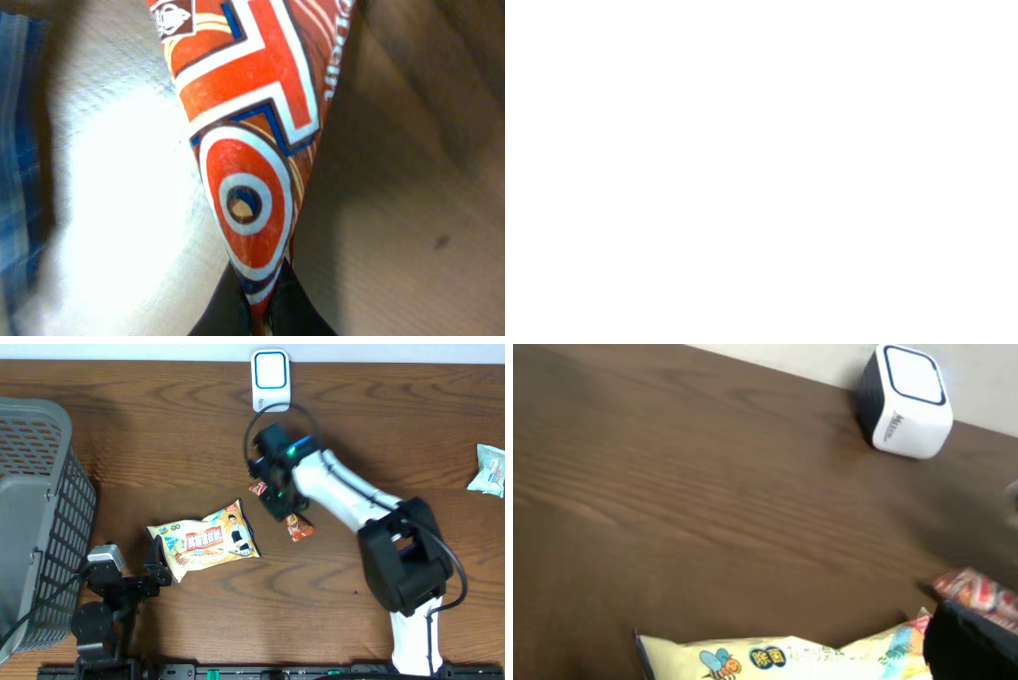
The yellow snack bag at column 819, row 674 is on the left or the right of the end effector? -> Right.
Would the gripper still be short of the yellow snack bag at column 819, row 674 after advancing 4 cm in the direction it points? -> Yes.
